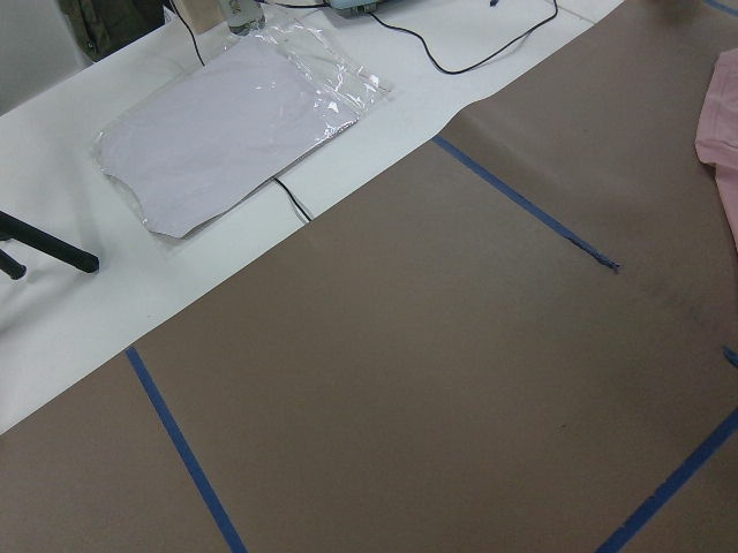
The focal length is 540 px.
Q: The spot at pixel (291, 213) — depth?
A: 73.1 centimetres
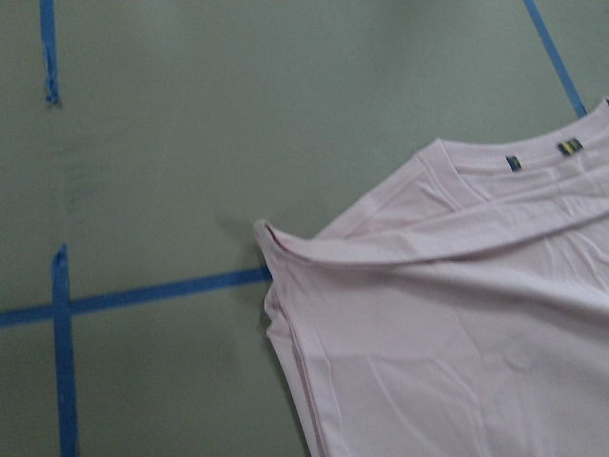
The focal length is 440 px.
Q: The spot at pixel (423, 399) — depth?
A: 28.1 centimetres
